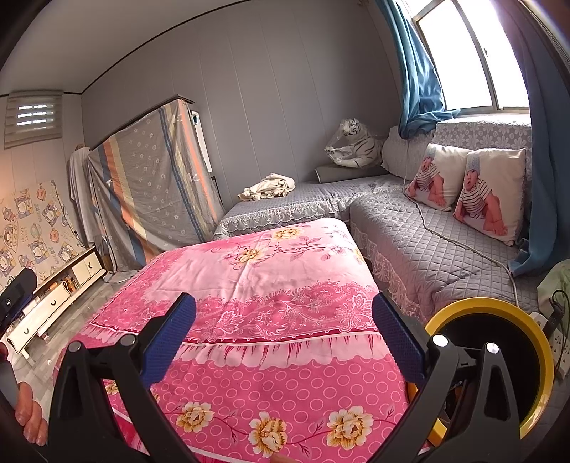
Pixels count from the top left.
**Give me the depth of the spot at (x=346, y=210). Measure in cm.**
142.4 cm

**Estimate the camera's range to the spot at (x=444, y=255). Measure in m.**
0.564 m

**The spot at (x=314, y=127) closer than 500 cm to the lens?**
yes

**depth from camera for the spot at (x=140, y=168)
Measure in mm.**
1839 mm

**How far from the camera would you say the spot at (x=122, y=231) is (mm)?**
2072 mm

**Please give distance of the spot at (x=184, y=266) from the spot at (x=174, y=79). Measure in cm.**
255.4 cm

